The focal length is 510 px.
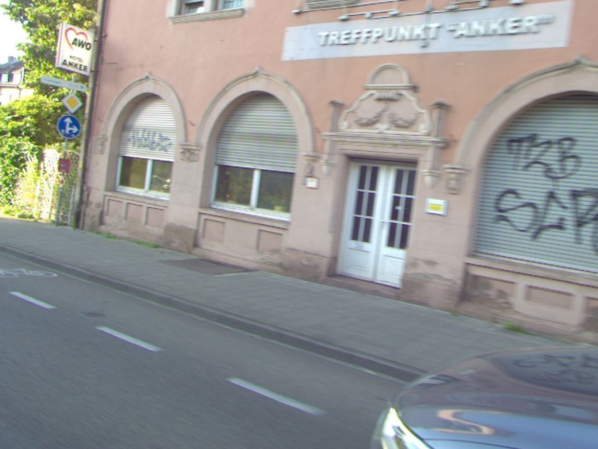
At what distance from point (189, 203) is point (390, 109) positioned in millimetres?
5287

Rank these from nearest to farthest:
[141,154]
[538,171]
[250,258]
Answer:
[538,171], [250,258], [141,154]

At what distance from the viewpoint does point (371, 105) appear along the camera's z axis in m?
8.82

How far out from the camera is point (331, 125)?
30.4ft

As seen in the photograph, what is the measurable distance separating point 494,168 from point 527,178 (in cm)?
54

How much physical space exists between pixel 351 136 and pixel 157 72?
6.02 m

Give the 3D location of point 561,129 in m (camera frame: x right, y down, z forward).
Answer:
(3.84, -1.34, 7.01)

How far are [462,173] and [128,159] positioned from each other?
9.62 metres

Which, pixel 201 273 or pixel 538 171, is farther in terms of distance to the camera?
pixel 201 273

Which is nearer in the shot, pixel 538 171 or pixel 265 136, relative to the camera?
pixel 538 171

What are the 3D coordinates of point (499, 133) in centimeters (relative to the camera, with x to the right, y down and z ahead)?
(311, -136, 753)

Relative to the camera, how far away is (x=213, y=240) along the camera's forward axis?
11.3 metres

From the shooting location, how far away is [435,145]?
792 centimetres

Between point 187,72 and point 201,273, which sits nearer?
point 201,273

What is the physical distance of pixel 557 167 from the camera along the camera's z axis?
7054 mm

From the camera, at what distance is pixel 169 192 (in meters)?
12.4

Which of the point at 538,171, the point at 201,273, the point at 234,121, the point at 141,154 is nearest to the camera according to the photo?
the point at 538,171

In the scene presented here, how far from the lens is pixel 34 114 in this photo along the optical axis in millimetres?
19142

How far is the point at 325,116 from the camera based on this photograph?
9.40 meters

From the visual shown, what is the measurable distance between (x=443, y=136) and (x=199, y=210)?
5884 mm

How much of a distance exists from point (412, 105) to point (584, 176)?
115 inches

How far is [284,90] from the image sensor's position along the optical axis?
397 inches

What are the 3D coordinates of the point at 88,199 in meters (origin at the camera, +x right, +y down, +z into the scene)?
(-5.52, -0.65, 14.29)
